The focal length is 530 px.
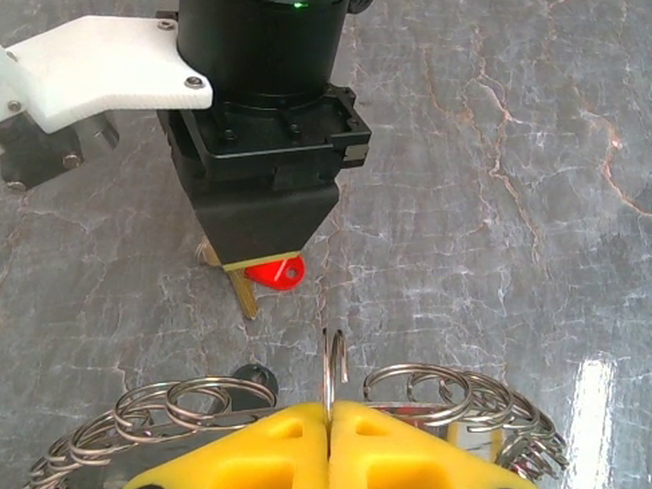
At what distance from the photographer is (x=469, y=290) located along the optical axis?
266 mm

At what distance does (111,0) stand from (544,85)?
1.032ft

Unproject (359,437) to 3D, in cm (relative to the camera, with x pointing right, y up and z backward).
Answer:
(0.5, -2.8, -7.8)

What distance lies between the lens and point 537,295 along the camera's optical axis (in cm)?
26.5

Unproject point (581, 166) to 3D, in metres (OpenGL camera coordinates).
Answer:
(0.151, 0.046, -0.309)

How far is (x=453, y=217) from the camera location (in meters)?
0.29

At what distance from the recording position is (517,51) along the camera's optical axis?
362mm

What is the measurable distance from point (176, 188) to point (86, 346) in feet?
0.32

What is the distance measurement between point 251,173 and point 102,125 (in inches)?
1.96

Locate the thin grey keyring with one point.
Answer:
(335, 367)

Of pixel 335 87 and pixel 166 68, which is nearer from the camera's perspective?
pixel 166 68

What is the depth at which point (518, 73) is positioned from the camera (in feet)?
1.15

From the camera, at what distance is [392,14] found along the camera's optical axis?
1.250 feet

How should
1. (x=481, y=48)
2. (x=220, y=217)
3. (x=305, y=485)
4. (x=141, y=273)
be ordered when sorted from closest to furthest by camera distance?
(x=305, y=485) < (x=220, y=217) < (x=141, y=273) < (x=481, y=48)

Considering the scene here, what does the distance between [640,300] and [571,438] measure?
84mm

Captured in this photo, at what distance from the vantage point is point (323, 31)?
0.16 m

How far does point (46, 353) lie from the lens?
24.5 centimetres

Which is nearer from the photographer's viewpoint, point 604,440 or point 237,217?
point 237,217
